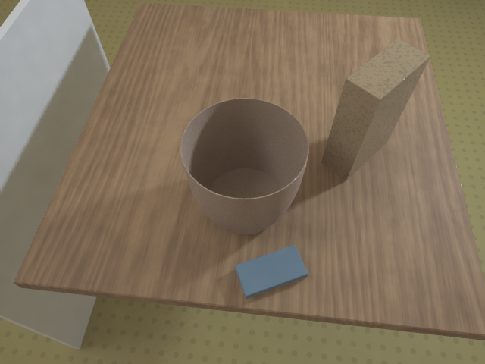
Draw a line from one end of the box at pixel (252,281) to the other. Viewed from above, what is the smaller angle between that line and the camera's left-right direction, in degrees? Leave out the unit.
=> 20
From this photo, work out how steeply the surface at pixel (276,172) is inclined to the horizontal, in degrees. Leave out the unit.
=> 72
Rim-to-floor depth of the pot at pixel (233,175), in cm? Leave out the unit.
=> 15.7
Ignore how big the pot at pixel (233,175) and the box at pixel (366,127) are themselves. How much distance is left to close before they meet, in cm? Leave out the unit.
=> 7.5
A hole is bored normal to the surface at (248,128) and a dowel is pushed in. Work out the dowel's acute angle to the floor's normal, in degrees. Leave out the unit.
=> 85
